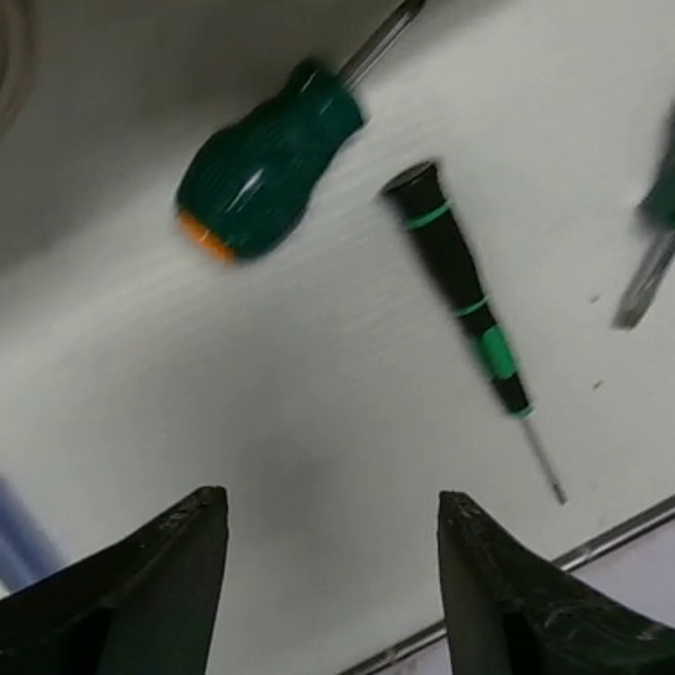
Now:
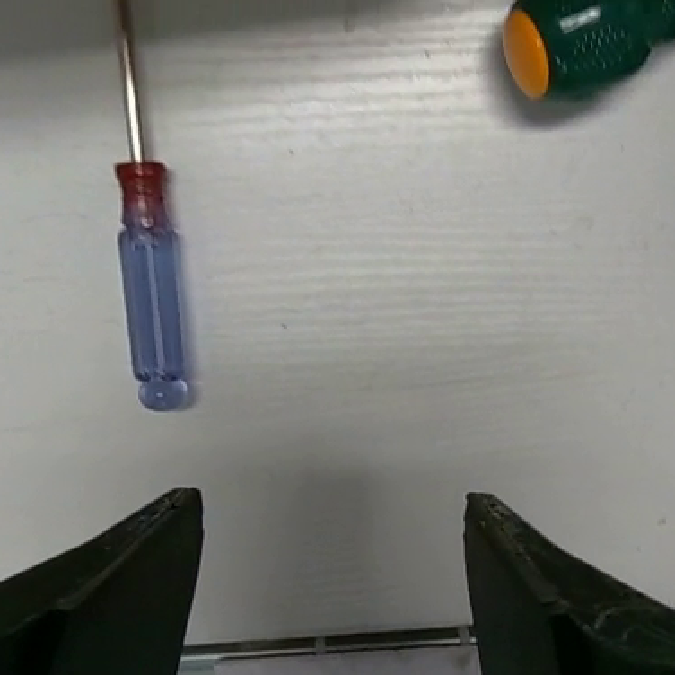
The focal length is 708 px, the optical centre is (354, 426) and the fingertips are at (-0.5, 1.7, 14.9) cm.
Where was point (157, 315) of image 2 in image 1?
[9, 553]
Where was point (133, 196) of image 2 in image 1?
out of view
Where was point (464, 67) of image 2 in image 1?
[165, 256]
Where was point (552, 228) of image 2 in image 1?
[307, 335]
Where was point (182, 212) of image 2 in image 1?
out of view
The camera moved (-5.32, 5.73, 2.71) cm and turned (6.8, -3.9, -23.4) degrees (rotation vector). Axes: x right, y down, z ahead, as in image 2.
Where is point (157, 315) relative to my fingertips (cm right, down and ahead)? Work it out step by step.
Match in image 1: (9, 553)
Lens distortion: small
With the camera's turn undone = (9, 553) rotated by (-6.8, 3.9, 23.4) degrees = (23, 496)
Shift in y = 496 − 315 = 181 px
Pixels from centre = 496 − 426 = 70 px
Depth = (focal length × move down − pixels from centre × move ahead) ÷ shift = (708 × 5.73 − 70 × 2.71) ÷ 181 = (4056.84 − 189.7) ÷ 181 = 3867.14 ÷ 181 = 21.4 cm
Right of the camera = (x − centre x) × depth ÷ focal length = (157 − 354) × 21.4 ÷ 708 = -6.0 cm
Down from the camera = (y − centre y) × depth ÷ focal length = (315 − 426) × 21.4 ÷ 708 = -3.4 cm
From the fingertips = (right, down, depth) − fingertips = (-6.0, -3.4, 21.4) − (-0.5, 1.7, 14.9) = (-5.5, -5.1, 6.5) cm
Between the fingers? no
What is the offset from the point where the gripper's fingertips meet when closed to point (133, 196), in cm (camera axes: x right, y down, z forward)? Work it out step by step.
Match in image 1: out of view, so can't triangulate
Depth by eye ≈ 20.2 cm
Right of the camera = (x − centre x) × depth ÷ focal length = (133 − 354) × 20.2 ÷ 708 = -6.3 cm
Down from the camera = (y − centre y) × depth ÷ focal length = (196 − 426) × 20.2 ÷ 708 = -6.6 cm
From the fingertips = (right, down, depth) − fingertips = (-6.3, -6.6, 20.2) − (-0.5, 1.7, 14.9) = (-5.8, -8.3, 5.3) cm
Between the fingers? no
